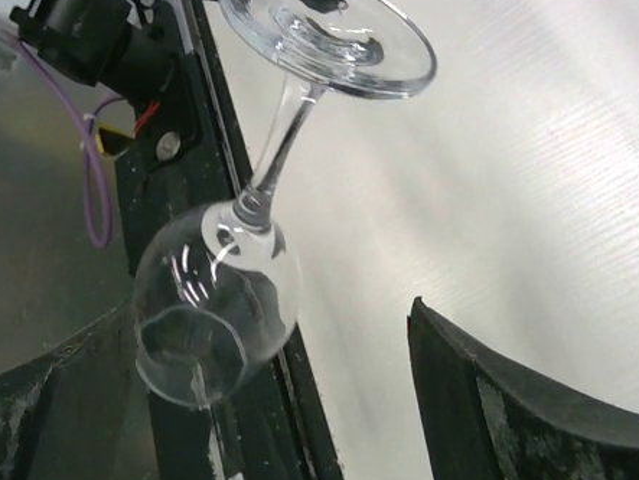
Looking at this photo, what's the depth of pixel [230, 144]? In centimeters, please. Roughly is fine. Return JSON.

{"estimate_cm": 49}

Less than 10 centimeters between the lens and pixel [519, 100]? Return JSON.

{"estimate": false}

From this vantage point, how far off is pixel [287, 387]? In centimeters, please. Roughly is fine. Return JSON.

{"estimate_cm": 39}

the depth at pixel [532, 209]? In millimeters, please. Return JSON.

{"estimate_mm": 332}

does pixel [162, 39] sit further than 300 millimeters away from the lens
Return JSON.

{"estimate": true}

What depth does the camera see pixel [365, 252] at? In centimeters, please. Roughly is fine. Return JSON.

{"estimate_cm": 38}

